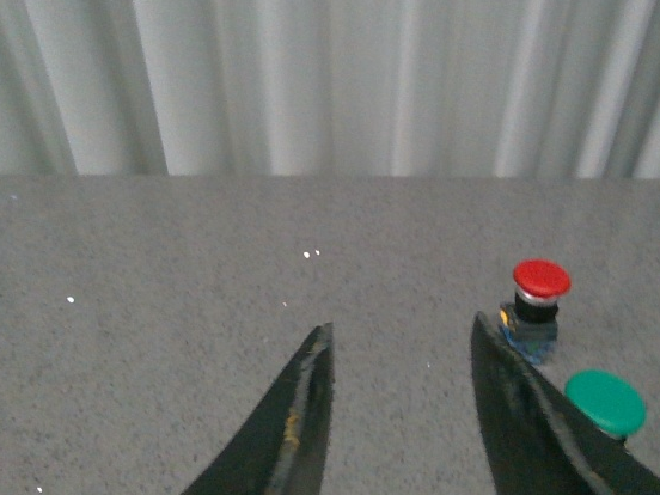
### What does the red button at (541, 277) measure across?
3.8 cm.

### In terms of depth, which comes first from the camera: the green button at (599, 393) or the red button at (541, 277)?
The green button.

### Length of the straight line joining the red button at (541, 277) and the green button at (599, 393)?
10.1 cm.

